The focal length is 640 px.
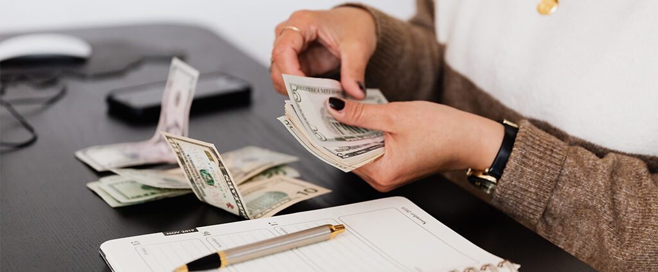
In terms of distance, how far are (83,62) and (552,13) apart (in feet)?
3.02

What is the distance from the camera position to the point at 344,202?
808 mm

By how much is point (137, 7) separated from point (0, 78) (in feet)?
4.01

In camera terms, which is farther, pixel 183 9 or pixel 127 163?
pixel 183 9

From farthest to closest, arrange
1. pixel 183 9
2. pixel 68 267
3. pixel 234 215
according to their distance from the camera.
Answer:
pixel 183 9 > pixel 234 215 > pixel 68 267

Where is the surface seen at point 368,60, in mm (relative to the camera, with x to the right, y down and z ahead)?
(68, -130, 1085)

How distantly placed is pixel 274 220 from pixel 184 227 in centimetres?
11

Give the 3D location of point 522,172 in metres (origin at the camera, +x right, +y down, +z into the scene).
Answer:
(0.24, 0.05, 0.80)

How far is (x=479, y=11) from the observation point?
1134mm

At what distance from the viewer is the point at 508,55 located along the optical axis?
3.43 feet

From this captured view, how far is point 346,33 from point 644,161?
49cm

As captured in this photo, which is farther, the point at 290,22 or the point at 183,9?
the point at 183,9

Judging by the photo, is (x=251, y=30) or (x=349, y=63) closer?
(x=349, y=63)

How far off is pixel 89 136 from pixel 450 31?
69cm

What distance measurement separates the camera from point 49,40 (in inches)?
52.1

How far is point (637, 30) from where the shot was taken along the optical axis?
852 mm

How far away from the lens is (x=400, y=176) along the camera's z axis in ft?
2.64

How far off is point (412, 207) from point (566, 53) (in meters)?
0.37

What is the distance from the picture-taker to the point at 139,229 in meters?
0.72

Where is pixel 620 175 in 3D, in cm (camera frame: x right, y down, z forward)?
(37, 5, 81)

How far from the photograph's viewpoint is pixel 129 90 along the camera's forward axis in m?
1.15

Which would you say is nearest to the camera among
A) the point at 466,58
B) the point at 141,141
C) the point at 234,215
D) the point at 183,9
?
the point at 234,215

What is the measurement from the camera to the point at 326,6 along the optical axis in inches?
105
